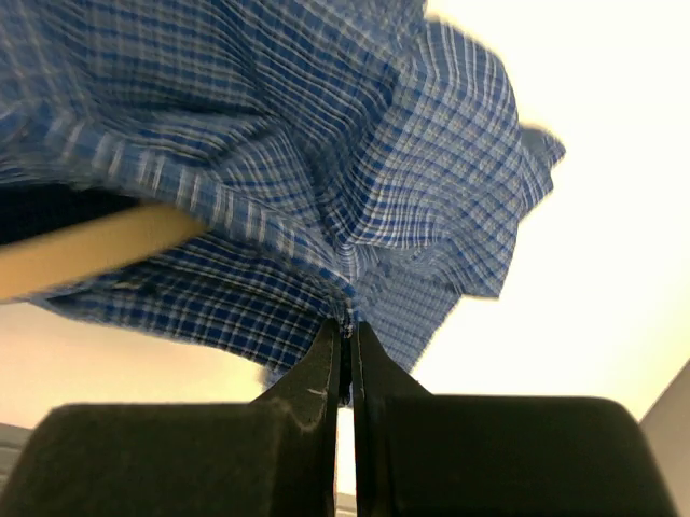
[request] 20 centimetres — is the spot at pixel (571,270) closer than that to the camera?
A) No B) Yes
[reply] A
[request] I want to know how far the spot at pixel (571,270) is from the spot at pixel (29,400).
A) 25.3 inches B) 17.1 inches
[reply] B
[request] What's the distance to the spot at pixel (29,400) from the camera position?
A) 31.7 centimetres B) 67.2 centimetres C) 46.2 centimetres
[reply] A
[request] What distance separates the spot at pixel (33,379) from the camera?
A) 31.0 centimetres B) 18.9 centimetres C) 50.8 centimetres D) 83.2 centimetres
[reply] A
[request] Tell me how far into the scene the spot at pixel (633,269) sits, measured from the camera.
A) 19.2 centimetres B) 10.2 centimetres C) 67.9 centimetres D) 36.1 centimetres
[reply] D
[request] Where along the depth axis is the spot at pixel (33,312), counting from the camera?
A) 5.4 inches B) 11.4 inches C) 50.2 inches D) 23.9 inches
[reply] B
